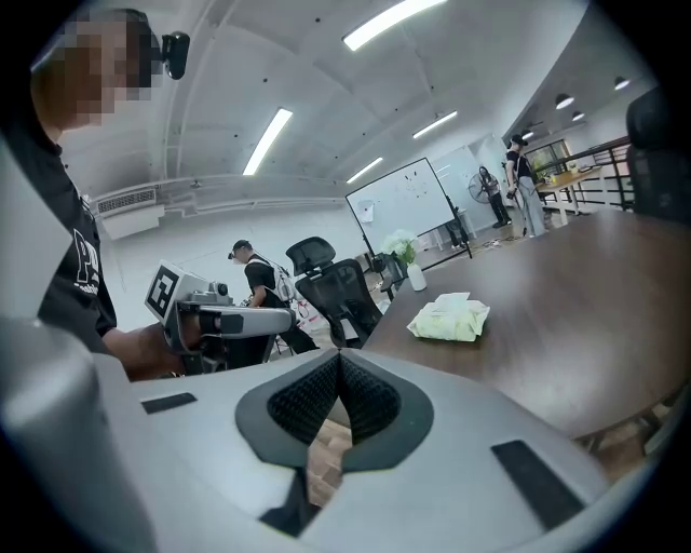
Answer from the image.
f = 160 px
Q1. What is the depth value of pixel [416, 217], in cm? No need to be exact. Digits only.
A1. 198

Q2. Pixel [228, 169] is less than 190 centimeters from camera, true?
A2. No

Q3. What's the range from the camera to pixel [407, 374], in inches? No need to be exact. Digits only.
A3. 3

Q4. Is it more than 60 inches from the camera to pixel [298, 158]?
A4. Yes

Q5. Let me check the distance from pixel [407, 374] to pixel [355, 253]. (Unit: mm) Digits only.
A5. 5546

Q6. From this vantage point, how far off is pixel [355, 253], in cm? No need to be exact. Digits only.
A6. 556

